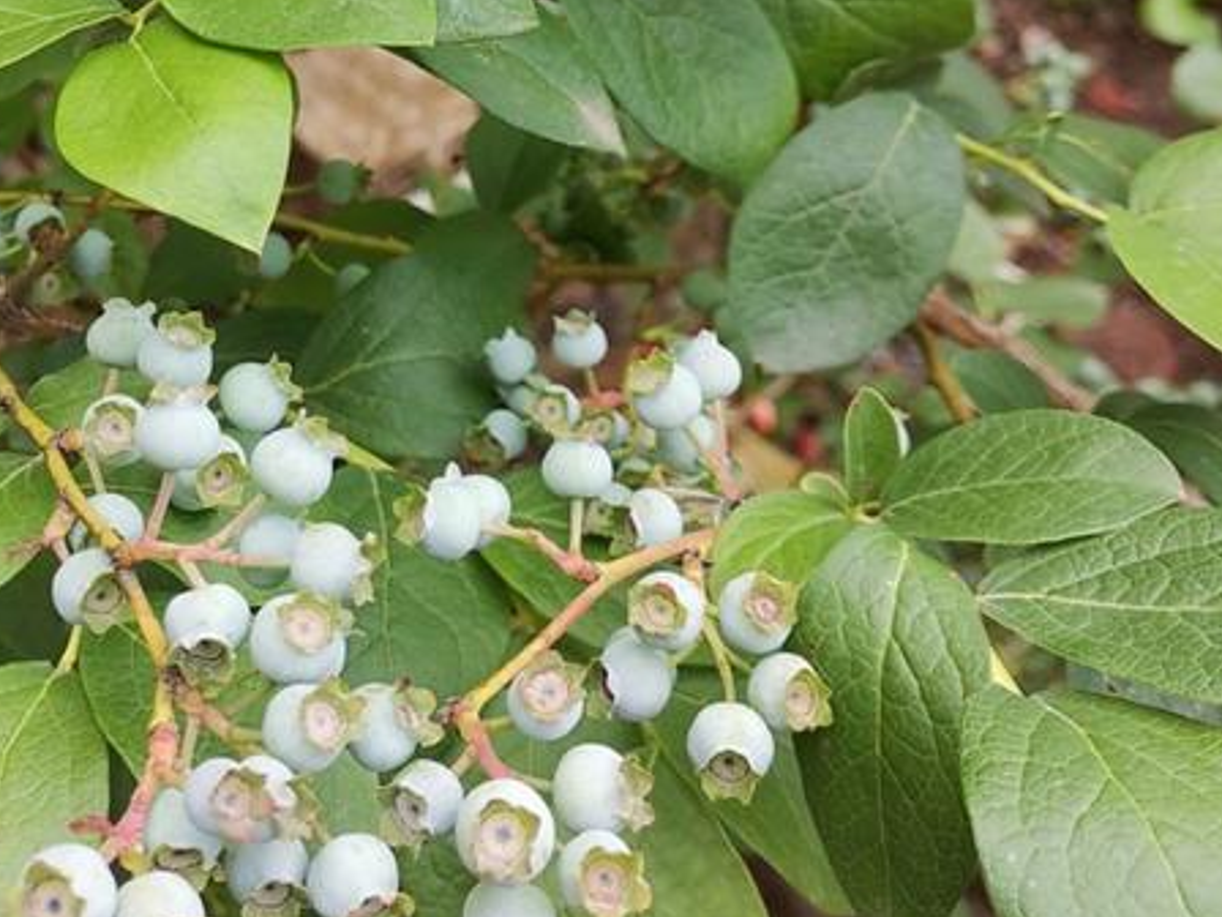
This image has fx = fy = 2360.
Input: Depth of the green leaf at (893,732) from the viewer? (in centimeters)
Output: approx. 23.9 centimeters
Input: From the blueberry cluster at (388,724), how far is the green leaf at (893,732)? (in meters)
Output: approx. 0.054 meters
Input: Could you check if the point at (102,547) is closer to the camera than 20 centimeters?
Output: nope
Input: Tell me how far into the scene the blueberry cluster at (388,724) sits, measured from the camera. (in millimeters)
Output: approx. 223 millimeters
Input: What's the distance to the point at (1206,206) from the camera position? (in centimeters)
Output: approx. 30.0 centimeters
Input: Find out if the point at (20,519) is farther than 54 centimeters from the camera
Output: nope
